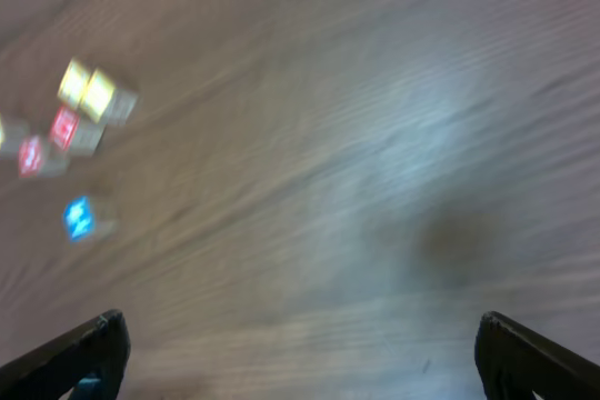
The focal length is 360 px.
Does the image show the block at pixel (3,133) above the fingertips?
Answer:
Yes.
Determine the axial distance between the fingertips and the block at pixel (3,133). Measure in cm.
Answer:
29.3 centimeters along the approach axis.
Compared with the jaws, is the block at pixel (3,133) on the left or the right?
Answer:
Should be left.
